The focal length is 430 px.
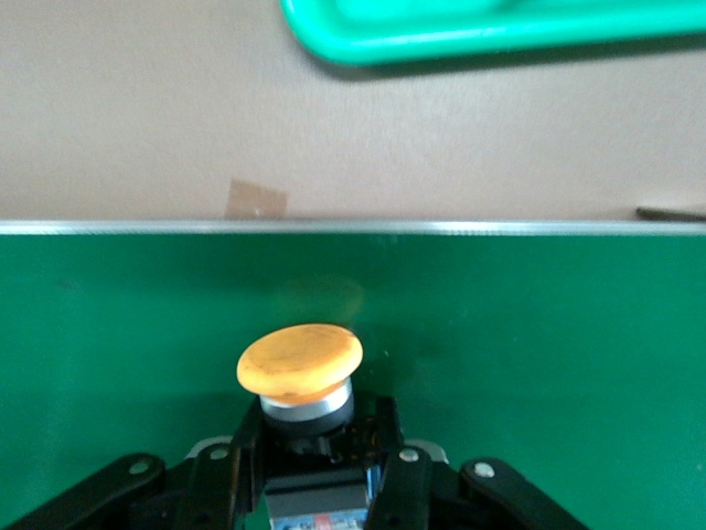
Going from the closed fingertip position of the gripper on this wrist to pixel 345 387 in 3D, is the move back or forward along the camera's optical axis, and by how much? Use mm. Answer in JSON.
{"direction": "back", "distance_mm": 31}

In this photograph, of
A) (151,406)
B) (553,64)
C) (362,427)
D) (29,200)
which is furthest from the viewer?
(29,200)

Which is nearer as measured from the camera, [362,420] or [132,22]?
[362,420]

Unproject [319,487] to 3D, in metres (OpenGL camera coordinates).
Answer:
(-0.011, -0.067, -0.129)

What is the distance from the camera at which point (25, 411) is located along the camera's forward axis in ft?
0.55

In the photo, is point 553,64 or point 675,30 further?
point 553,64

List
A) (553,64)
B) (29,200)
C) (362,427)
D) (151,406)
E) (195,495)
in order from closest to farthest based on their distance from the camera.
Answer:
(195,495)
(362,427)
(151,406)
(553,64)
(29,200)

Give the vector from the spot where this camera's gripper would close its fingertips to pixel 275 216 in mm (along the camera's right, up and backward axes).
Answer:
(-30, 85, -51)

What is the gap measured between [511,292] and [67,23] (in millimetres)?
231

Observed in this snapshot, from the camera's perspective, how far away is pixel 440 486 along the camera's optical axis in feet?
0.36

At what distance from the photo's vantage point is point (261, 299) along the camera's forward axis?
0.498 feet

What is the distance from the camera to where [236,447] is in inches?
4.80

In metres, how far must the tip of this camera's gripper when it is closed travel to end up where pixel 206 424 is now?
0.05

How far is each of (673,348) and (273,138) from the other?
187 mm

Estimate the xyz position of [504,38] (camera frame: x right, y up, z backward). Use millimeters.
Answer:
(61, 93, -172)

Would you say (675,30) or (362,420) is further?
(675,30)

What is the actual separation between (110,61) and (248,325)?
149mm

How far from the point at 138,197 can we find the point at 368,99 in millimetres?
125

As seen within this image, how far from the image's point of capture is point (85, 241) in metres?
0.15

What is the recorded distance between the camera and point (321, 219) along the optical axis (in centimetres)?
21.4

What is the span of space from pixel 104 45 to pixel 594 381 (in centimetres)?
25.7

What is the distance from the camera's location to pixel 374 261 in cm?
14.7

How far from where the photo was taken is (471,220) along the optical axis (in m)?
0.21

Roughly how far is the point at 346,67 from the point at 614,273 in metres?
0.14

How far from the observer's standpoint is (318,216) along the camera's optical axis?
214mm

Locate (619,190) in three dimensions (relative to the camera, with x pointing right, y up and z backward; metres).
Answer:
(0.128, 0.037, -0.206)

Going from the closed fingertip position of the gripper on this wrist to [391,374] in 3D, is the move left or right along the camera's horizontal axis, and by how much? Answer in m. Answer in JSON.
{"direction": "right", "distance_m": 0.024}
